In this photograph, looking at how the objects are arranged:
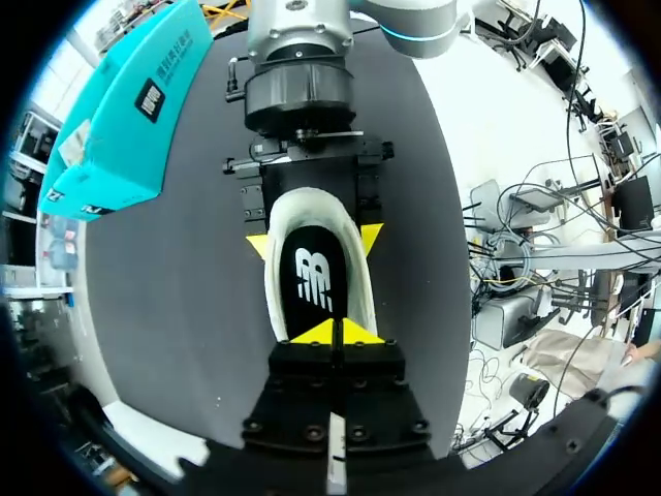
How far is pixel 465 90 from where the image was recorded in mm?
1138

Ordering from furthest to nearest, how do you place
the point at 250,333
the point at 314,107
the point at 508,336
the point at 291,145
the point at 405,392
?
the point at 508,336 → the point at 250,333 → the point at 291,145 → the point at 314,107 → the point at 405,392

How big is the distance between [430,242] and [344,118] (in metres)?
0.180

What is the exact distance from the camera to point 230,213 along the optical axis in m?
0.234

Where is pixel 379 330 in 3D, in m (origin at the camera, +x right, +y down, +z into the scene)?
(0.050, 0.097, 0.229)

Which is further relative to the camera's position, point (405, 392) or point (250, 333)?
point (250, 333)

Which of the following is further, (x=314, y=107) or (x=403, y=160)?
(x=403, y=160)

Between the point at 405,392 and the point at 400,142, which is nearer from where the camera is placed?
the point at 405,392

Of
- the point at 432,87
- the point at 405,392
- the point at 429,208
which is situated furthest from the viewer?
the point at 432,87

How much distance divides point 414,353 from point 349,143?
9.43 inches

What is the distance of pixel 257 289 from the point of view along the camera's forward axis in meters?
0.228

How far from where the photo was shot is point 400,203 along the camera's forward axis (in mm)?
243

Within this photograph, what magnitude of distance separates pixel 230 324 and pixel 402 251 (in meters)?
0.217

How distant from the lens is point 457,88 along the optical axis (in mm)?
1135

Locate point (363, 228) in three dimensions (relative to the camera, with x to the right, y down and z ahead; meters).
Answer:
(0.024, -0.013, 0.186)

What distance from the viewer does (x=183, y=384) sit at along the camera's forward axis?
211 mm

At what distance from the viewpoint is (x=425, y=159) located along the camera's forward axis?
250mm

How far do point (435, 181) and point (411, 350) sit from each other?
0.212 meters

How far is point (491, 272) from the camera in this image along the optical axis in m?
0.848

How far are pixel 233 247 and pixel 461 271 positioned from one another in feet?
0.902

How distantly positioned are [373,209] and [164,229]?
269mm

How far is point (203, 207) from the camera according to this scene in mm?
234

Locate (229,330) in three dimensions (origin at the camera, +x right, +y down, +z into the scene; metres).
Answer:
(-0.125, 0.102, 0.223)
